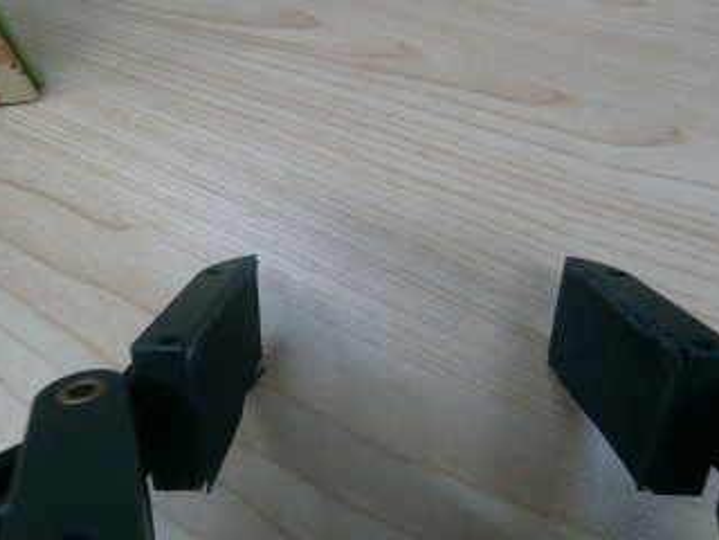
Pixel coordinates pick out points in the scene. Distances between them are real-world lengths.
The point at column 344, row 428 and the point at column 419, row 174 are 69 millimeters apart.
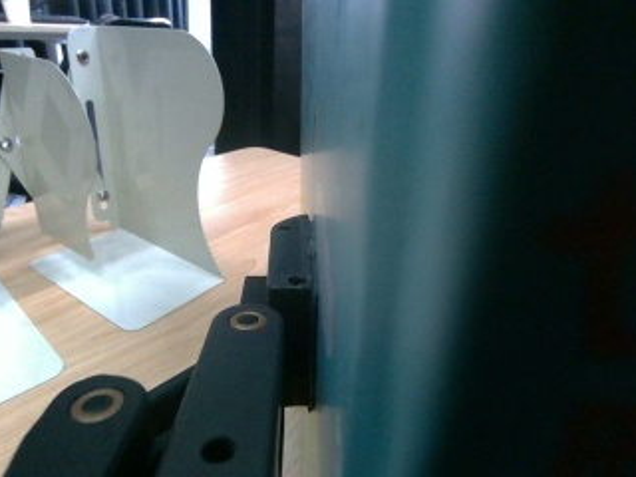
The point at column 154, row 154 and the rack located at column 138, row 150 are 19 millimeters apart.
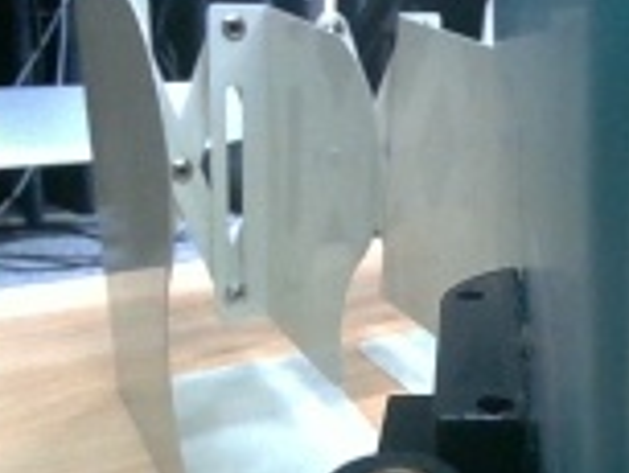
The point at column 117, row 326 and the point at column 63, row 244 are 1825 millimeters apart.
